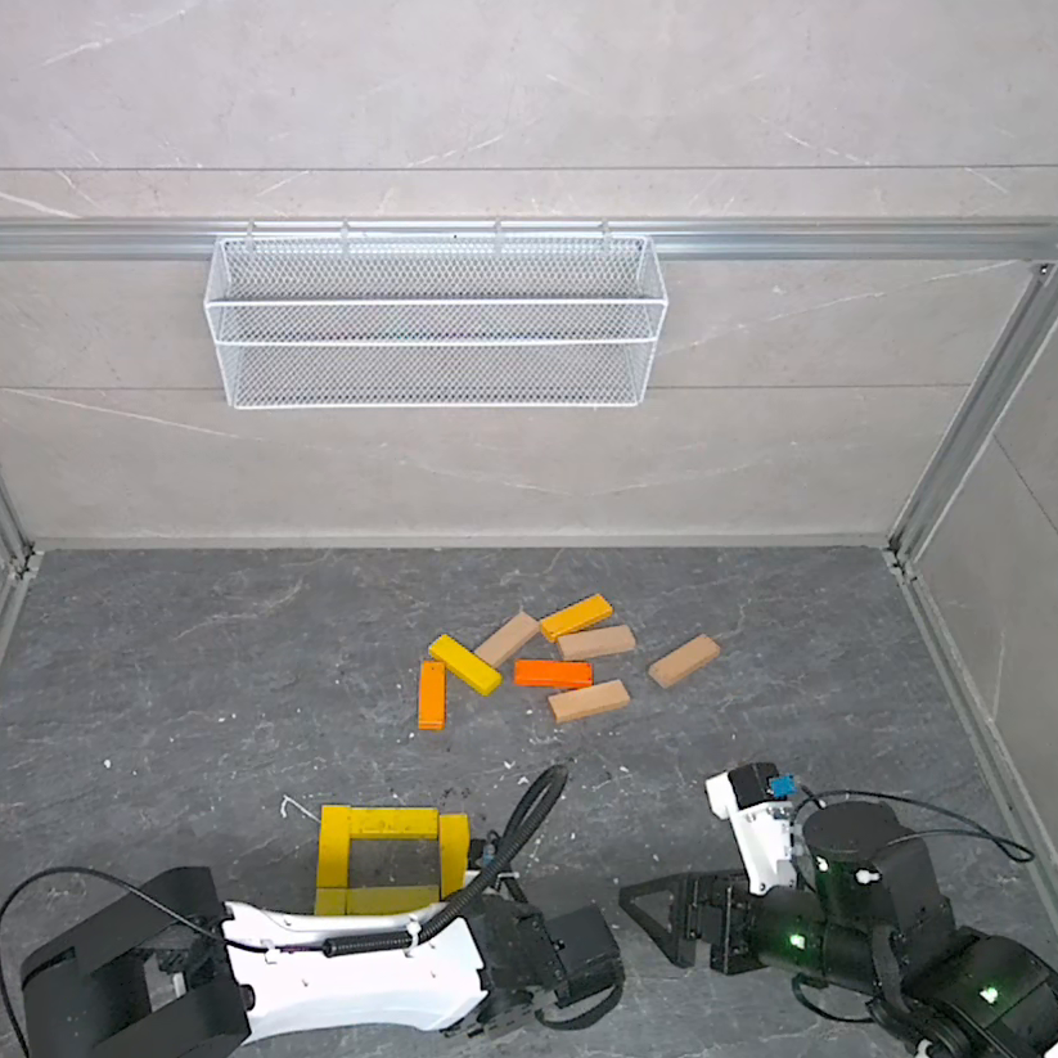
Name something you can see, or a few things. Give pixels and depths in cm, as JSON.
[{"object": "tan wooden block", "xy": [672, 666], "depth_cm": 109.9}, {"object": "orange block flat", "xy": [525, 672], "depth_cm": 109.7}, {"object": "tan wooden block", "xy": [617, 639], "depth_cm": 112.8}, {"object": "tan wooden block angled", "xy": [507, 640], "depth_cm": 112.6}, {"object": "orange block upright", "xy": [432, 675], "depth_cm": 108.4}, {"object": "amber yellow block", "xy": [594, 608], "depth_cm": 115.4}]
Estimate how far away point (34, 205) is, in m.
0.918
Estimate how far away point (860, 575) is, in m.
1.210
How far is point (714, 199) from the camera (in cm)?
92.4
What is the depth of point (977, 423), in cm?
109.4
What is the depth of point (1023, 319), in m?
1.000
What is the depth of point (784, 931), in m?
0.644
